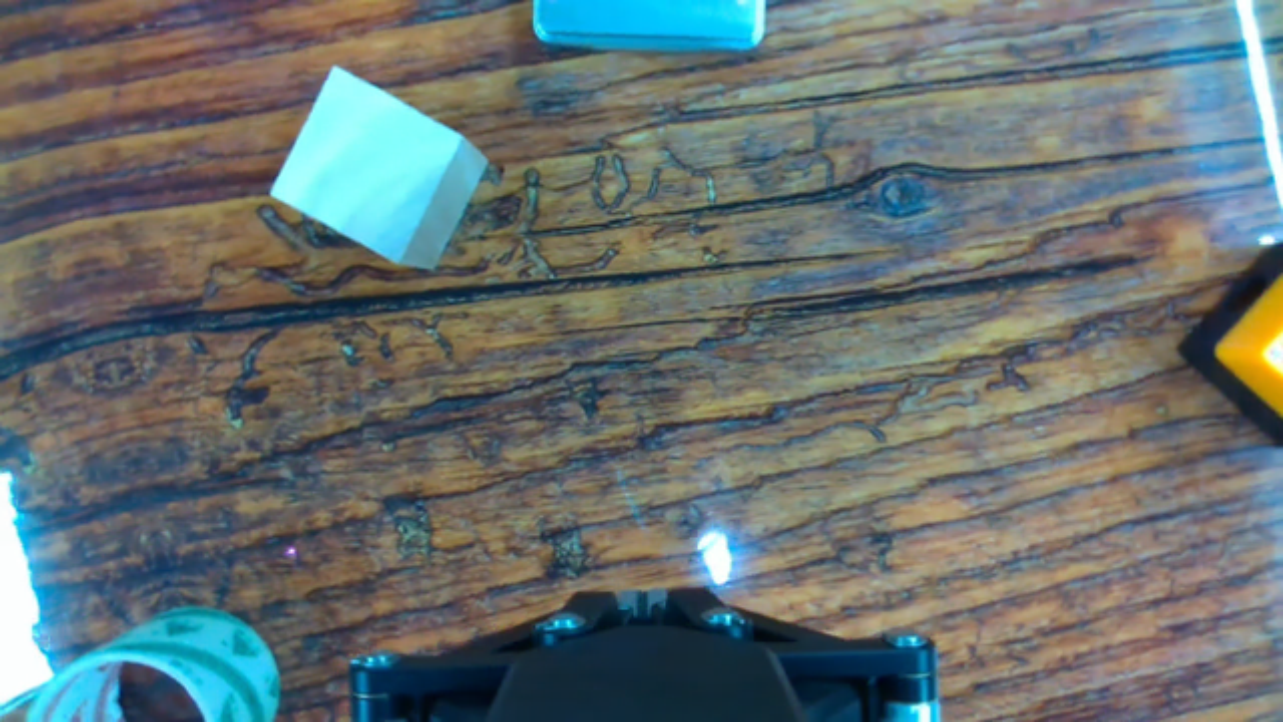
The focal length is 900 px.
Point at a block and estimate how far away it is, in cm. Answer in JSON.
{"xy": [381, 173], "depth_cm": 37.3}
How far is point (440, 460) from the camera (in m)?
0.44
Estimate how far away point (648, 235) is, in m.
0.43
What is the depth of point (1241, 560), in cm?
44.2
